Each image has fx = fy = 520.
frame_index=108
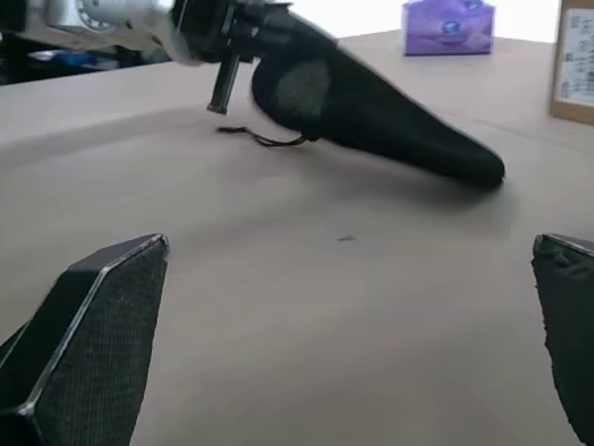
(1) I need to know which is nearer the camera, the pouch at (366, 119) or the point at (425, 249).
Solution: The point at (425, 249).
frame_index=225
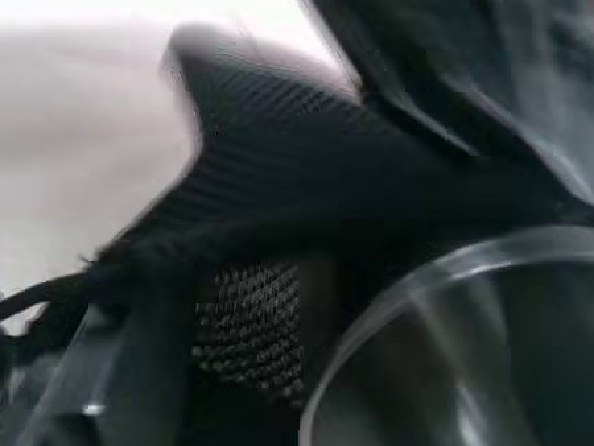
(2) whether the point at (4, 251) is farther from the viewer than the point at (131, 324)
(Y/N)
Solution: Y.
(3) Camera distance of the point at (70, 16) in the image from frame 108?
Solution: 340 millimetres.
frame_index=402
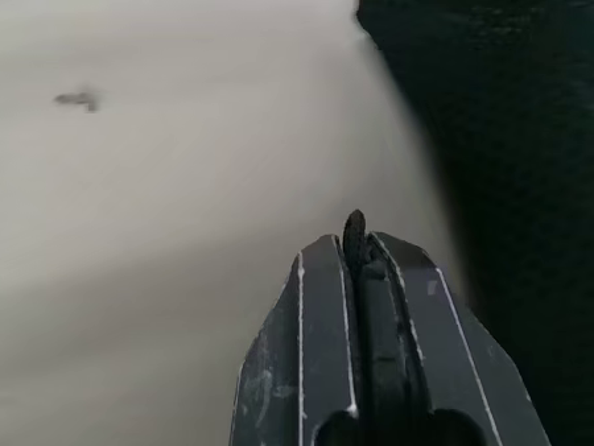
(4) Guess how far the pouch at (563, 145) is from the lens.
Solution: 100 millimetres.
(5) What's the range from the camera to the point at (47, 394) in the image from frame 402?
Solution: 87 millimetres.
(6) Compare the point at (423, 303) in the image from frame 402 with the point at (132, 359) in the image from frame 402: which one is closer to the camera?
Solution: The point at (423, 303) in the image from frame 402.
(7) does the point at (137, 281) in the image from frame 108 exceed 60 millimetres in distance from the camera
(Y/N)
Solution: Y.
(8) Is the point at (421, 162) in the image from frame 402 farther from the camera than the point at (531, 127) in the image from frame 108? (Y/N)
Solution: N.
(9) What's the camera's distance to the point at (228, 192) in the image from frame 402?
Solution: 115 millimetres.
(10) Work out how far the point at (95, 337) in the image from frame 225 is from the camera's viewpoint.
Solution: 62 millimetres.
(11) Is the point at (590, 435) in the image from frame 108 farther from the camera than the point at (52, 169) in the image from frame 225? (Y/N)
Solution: N.
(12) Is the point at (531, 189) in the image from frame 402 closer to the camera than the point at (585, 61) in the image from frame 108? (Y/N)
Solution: Y.
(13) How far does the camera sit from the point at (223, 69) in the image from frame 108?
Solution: 353 millimetres.
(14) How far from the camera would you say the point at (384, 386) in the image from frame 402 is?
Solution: 62 millimetres.
